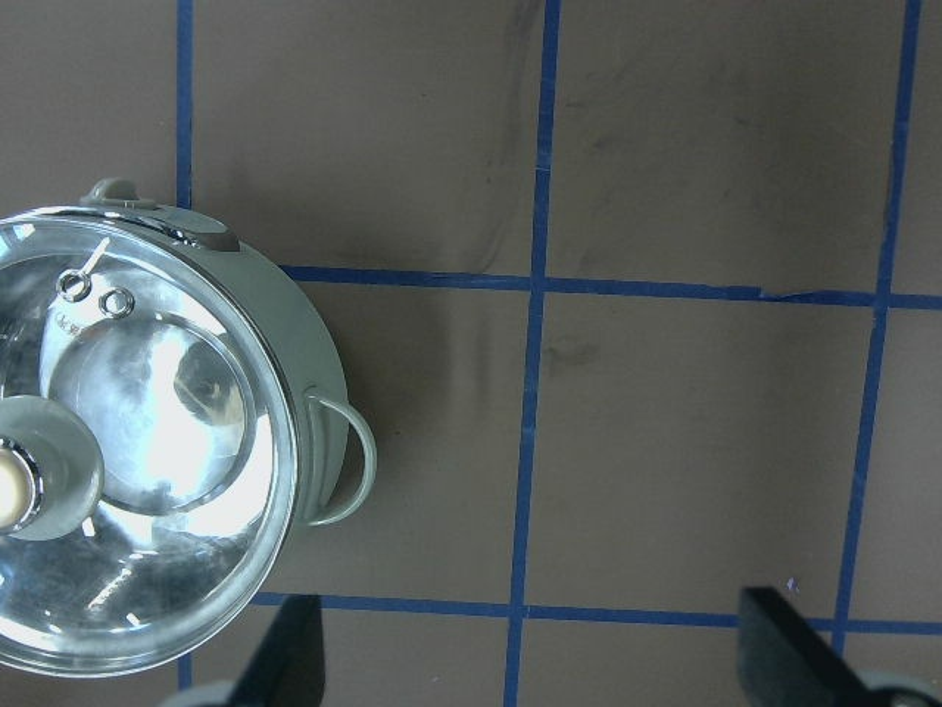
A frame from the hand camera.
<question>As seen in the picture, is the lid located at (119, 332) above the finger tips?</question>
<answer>Yes.</answer>
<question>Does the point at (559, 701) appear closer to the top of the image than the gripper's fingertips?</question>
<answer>No.</answer>
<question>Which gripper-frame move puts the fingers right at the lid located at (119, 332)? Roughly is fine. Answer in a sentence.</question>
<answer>Shift 23cm left, 5cm up and 26cm forward.</answer>
